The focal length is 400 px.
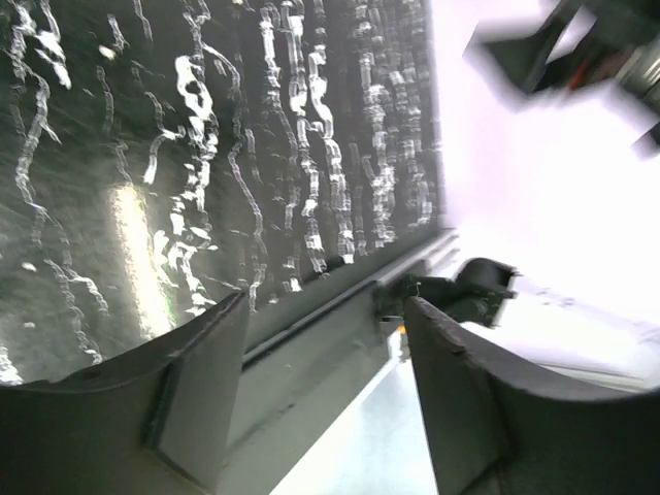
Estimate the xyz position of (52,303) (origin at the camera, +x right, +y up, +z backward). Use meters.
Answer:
(-0.150, -0.028, -0.213)

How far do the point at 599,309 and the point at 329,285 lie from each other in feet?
1.987

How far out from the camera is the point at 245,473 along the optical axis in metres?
0.328

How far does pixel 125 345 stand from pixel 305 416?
21.0cm

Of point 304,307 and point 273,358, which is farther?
point 304,307

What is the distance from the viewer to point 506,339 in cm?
77.2

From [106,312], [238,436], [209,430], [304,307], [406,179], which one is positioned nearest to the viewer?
[209,430]

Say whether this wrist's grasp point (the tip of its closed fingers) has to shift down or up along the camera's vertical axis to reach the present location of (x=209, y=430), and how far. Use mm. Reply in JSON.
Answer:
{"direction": "down", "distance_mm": 28}

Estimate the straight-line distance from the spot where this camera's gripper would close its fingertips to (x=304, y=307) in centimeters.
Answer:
25.9

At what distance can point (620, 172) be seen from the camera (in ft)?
2.234

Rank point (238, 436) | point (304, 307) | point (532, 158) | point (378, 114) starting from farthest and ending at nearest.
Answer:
point (532, 158) → point (378, 114) → point (304, 307) → point (238, 436)

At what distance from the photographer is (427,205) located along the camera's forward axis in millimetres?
705

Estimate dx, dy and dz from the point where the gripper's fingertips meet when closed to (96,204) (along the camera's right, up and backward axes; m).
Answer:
(-0.135, 0.046, -0.083)

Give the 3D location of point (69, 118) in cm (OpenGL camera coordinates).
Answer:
(-14.5, 7.4, -22.0)

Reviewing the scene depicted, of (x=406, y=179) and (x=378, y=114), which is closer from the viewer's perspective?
(x=378, y=114)

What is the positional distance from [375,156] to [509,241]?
1.362 ft

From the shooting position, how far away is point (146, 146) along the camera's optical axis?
0.850 ft

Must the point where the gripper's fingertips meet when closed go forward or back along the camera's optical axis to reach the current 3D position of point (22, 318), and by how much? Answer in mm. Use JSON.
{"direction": "forward", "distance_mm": 53}

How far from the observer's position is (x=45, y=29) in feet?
0.691

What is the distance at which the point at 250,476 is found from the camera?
1.091ft

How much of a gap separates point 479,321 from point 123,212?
0.434 metres

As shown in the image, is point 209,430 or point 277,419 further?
point 277,419

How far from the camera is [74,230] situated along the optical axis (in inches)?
8.77

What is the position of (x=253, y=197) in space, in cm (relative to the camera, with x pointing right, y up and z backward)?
(-6.7, 4.6, -34.2)

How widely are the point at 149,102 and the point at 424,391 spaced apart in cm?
24.6

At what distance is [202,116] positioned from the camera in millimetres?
297

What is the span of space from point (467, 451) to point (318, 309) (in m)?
0.344
